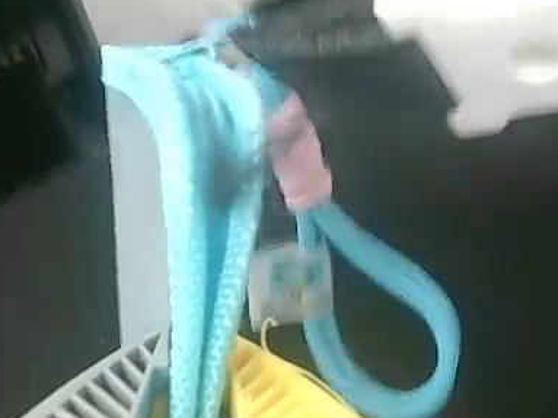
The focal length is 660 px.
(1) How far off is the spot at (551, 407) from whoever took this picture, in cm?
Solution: 31.4 cm
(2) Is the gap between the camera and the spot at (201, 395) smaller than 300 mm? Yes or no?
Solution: yes
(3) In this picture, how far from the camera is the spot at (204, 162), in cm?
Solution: 12.6 cm
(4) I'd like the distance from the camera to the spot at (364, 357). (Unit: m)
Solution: 0.357 m
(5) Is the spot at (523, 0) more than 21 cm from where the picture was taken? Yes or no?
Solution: no
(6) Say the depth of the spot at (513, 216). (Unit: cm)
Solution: 41.9 cm
